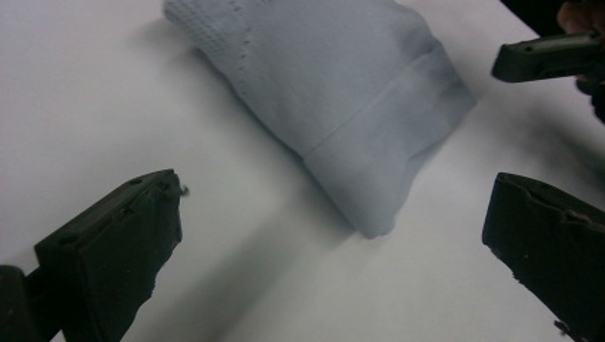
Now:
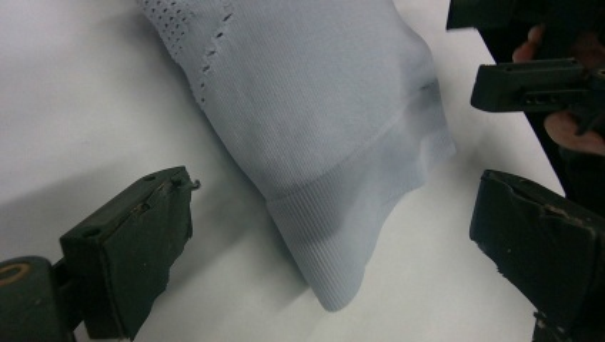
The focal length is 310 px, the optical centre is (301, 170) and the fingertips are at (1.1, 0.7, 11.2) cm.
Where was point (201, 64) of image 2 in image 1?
[237, 66]
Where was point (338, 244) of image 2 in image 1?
[365, 179]
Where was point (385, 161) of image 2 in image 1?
[398, 113]
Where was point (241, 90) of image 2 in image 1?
[267, 77]
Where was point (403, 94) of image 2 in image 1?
[404, 58]
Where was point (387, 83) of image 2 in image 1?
[382, 49]
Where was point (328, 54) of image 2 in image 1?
[326, 35]
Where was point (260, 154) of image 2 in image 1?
[289, 120]
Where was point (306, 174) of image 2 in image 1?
[327, 127]
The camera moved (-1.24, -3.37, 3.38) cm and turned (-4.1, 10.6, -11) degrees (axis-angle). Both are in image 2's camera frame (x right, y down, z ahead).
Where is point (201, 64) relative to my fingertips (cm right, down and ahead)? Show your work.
In image 1: (237, 66)
Lens distortion: small
Without the rotation = (237, 66) rotated by (4.1, -10.6, 11) degrees = (197, 17)
Shift in y = 17 - 64 = -47 px
Pixels from centre = 17 - 170 = -153 px
Depth = (focal length * move down - pixels from centre * move ahead) / shift = (310 * (-3.37) - (-153) * 3.38) / (-47) = (-1044.7 - (-517.14)) / (-47) = -527.56 / (-47) = 11.2 cm
Right of the camera = (x - centre x) * depth / focal length = (201 - 301) * 11.2 / 310 = -3.6 cm
Down from the camera = (y - centre y) * depth / focal length = (64 - 170) * 11.2 / 310 = -3.8 cm
Offset = (right, down, depth) - fingertips = (-3.6, -3.8, 11.2) - (1.1, 0.7, 11.2) = (-4.7, -4.5, 0.0) cm
Between the fingers? no
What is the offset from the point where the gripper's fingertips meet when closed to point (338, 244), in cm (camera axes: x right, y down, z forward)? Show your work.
In image 1: (365, 179)
Lens distortion: small
Without the rotation = (365, 179) rotated by (4.1, -10.6, 11) degrees = (306, 163)
Shift in y = 163 - 244 = -81 px
Pixels from centre = 163 - 170 = -7 px
Depth = (focal length * move down - pixels from centre * move ahead) / shift = (310 * (-3.37) - (-7) * 3.38) / (-81) = (-1044.7 - (-23.66)) / (-81) = -1021.04 / (-81) = 12.6 cm
Right of the camera = (x - centre x) * depth / focal length = (338 - 301) * 12.6 / 310 = 1.5 cm
Down from the camera = (y - centre y) * depth / focal length = (244 - 170) * 12.6 / 310 = 3.0 cm
Offset = (right, down, depth) - fingertips = (1.5, 3.0, 12.6) - (1.1, 0.7, 11.2) = (0.4, 2.3, 1.4) cm
Between the fingers? no
